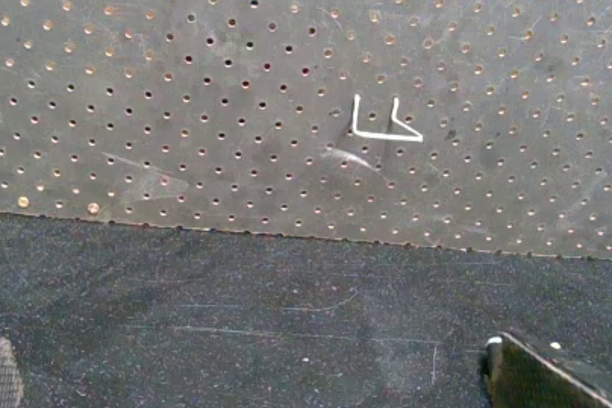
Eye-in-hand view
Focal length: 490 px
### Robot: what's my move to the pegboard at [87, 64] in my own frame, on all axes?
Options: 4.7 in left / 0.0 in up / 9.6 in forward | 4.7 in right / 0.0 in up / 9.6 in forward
4.7 in left / 0.0 in up / 9.6 in forward

